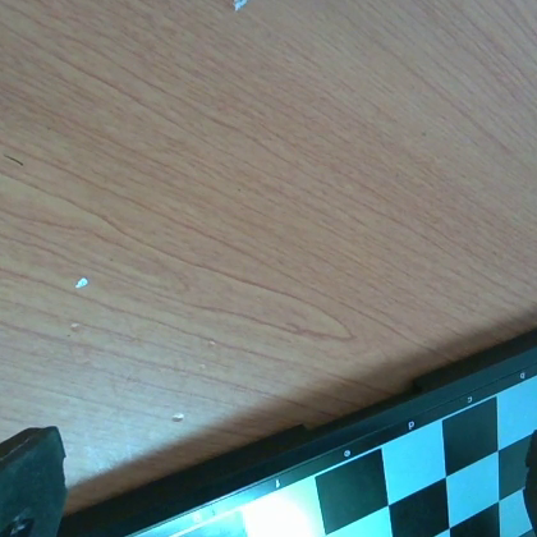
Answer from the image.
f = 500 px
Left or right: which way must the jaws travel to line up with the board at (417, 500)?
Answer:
right
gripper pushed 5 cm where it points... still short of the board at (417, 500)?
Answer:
yes
